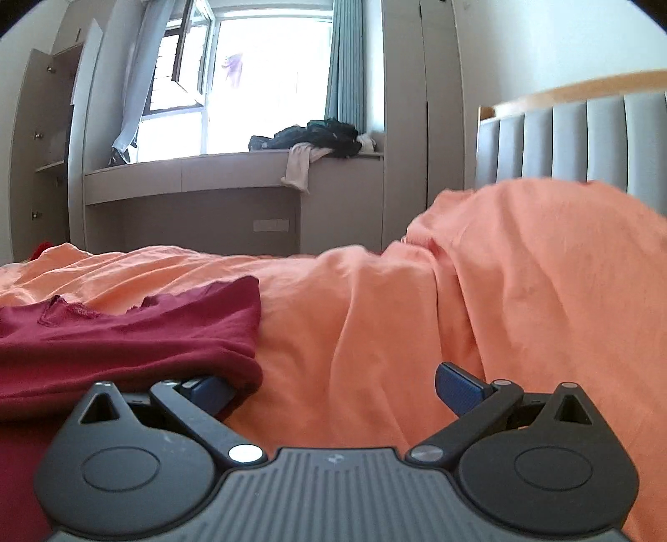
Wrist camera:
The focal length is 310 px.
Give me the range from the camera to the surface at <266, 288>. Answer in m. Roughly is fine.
About 0.28 m.
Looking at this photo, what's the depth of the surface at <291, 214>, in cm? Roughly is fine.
About 215 cm.
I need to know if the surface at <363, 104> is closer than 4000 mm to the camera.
Yes.
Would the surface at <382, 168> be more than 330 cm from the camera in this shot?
No.
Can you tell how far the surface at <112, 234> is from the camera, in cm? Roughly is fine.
About 173 cm.
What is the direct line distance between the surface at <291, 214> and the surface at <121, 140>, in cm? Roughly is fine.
About 135 cm.
